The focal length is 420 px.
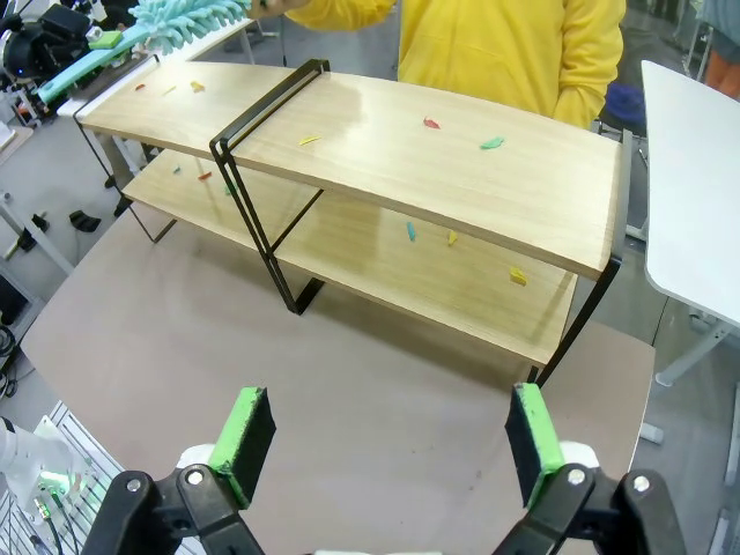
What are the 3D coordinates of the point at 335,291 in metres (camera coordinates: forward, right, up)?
(0.732, -0.062, -0.011)

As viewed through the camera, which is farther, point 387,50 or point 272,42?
point 272,42

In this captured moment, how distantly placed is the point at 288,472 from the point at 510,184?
48.3 cm

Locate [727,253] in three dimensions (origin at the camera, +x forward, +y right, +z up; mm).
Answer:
(688, 802, 72)

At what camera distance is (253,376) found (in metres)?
0.652

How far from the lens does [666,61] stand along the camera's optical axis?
2347 mm

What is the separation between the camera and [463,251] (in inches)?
21.76

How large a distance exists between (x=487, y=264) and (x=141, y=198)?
2.039 feet

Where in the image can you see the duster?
(185, 17)

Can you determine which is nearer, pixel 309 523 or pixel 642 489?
pixel 642 489

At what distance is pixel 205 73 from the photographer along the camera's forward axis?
0.580m

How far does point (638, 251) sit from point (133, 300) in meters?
1.931

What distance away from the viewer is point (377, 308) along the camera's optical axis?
70.5 cm

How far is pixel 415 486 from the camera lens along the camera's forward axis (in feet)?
1.752

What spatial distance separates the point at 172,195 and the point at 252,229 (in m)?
0.264

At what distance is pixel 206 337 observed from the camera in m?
0.703

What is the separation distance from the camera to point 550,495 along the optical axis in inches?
3.39

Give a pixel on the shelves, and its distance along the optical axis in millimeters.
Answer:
(382,126), 434 millimeters

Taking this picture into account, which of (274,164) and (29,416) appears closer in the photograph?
(274,164)
